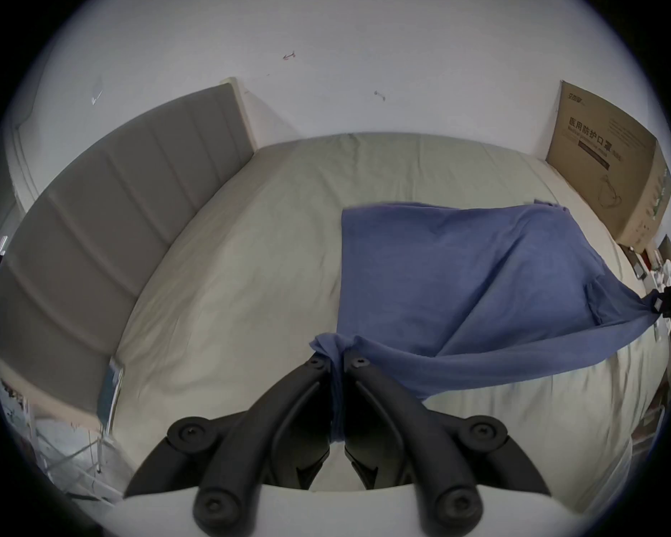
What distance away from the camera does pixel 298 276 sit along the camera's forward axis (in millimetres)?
299

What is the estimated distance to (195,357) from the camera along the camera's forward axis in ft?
0.760

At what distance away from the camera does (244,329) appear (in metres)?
0.254

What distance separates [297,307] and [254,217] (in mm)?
258

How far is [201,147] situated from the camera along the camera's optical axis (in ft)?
1.563

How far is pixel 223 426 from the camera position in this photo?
4.9 centimetres

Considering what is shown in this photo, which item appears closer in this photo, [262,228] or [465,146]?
[262,228]

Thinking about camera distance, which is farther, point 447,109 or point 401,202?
point 447,109

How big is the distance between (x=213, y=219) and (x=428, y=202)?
0.504 meters

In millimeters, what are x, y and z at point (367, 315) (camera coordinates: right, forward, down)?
(38, 234, 55)

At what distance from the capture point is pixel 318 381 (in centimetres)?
7.8

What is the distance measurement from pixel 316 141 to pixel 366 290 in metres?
0.715

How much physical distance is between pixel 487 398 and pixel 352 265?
0.246 meters

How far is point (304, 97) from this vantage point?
63.5 cm

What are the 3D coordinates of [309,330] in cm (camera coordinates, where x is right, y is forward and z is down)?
(-3.2, 24.4, 7.6)

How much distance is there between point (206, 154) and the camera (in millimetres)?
506

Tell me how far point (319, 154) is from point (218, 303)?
21.55 inches

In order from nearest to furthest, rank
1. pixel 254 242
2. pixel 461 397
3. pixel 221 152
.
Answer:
pixel 461 397
pixel 254 242
pixel 221 152

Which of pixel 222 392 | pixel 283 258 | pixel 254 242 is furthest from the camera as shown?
pixel 254 242

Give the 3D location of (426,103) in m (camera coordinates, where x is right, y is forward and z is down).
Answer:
(0.369, 0.590, -0.666)

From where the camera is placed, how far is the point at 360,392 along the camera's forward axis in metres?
0.072

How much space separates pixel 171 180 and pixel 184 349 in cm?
44.8

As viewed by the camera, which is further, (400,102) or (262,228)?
(400,102)
